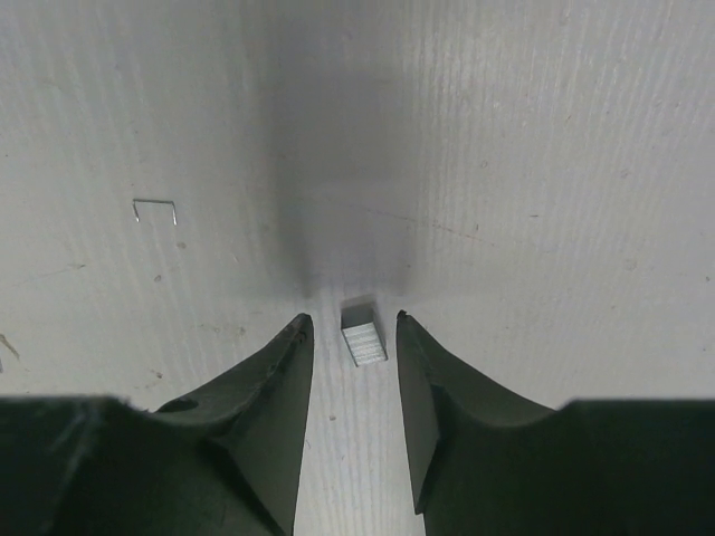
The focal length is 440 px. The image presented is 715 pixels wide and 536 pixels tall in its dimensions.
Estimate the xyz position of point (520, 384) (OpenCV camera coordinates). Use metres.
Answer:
(0.068, 0.048, 0.184)

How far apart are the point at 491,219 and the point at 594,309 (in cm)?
6.0

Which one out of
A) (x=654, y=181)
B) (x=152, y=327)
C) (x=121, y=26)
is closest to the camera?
(x=121, y=26)

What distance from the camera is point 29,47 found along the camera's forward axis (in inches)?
4.43

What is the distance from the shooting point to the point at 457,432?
0.194ft

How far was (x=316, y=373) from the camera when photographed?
177mm

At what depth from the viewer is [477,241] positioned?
0.147 m

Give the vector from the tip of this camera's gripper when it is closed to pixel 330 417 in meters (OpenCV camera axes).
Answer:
(-0.011, 0.046, 0.041)

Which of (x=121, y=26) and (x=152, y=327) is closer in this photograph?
(x=121, y=26)

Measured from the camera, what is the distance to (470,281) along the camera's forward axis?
0.155 meters

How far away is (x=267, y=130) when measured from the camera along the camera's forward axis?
0.125 metres

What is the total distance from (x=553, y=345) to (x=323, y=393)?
0.313 feet

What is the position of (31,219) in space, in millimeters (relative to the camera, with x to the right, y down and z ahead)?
(-105, -17, 138)

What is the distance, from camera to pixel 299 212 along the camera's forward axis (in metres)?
0.139

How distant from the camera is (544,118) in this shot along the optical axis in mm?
126

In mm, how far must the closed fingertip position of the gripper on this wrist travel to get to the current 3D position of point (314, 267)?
24

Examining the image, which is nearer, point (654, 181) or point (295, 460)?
point (295, 460)

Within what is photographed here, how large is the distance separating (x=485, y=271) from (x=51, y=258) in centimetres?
14.8

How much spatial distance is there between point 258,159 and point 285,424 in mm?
78

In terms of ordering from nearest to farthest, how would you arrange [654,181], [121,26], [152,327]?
[121,26] → [654,181] → [152,327]

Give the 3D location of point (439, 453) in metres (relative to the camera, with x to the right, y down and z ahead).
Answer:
(0.014, 0.031, 0.073)

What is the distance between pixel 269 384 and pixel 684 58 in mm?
138

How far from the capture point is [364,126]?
4.95 inches

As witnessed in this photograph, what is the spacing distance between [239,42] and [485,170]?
3.10 inches

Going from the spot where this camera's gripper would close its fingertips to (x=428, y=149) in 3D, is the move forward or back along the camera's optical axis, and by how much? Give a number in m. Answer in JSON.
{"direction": "back", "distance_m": 0.020}

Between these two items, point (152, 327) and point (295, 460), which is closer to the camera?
point (295, 460)

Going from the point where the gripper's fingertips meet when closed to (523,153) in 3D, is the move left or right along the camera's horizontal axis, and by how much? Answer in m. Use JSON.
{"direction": "right", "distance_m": 0.051}
